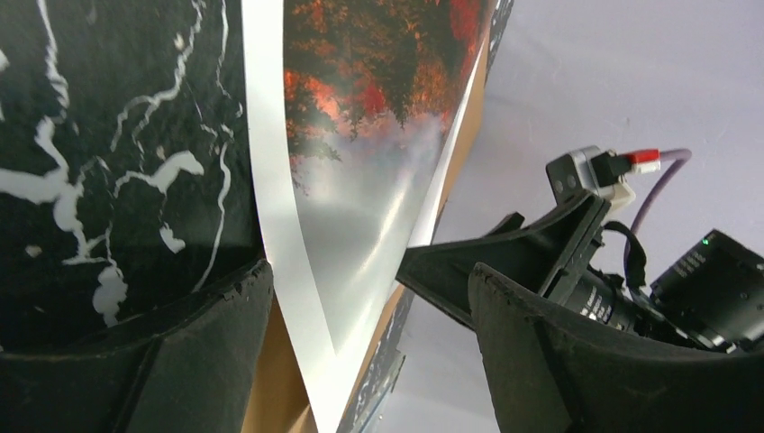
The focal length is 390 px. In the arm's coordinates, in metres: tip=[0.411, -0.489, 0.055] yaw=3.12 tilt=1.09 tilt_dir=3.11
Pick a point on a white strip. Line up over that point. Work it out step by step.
White strip: pixel (301, 308)
Spot straight below the gripper: (306, 238)
Offset right in the image ≈ -0.015 m
Offset up in the image ≈ -0.032 m
Image right, in the arm's axes = (cos(yaw), sin(yaw)) = (cos(3.12), sin(3.12)) = (-1.000, 0.022)
Image up, in the arm's axes = (-sin(yaw), cos(yaw)) = (-0.022, -1.000)
Move = offset right × image right + offset up × image up = -0.015 × (-1.000, 0.022) + (-0.032) × (-0.022, -1.000) = (0.016, 0.032) m
New position = tip + move = (0.411, -0.489) + (0.016, 0.032) = (0.427, -0.457) m
Length of the move = √(0.016² + 0.032²) = 0.036 m
Lined up before moving (within 0.02 m)? 0.036 ≥ 0.02, so no
